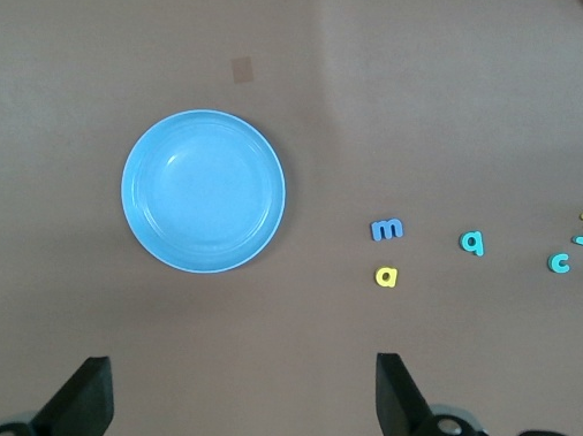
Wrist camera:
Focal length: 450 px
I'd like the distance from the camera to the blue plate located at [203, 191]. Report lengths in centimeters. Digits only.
55.7

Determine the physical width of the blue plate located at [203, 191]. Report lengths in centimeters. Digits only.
19.9

